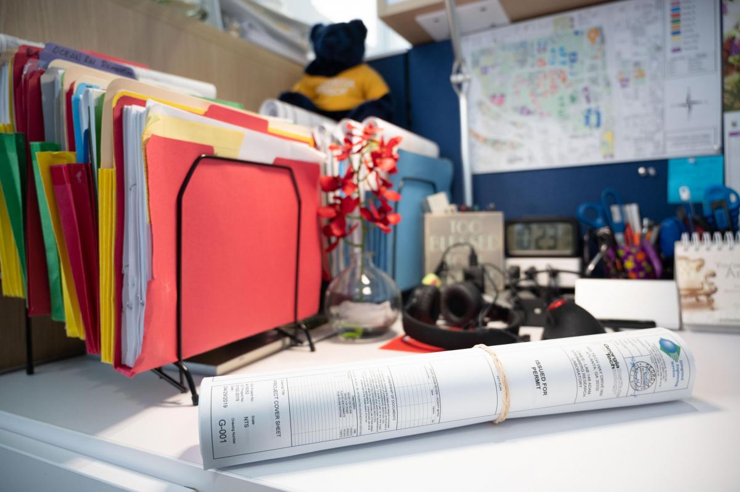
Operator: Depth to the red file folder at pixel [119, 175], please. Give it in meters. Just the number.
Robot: 0.536
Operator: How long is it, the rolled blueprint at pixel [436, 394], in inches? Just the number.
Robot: 16.8
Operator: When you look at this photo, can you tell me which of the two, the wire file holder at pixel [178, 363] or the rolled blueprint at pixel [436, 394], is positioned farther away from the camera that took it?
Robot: wire file holder
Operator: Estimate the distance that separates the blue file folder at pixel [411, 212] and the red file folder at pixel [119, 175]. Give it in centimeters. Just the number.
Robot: 62.9
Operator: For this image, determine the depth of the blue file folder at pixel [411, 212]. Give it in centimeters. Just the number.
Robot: 107.4
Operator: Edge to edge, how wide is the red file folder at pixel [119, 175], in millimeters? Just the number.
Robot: 275
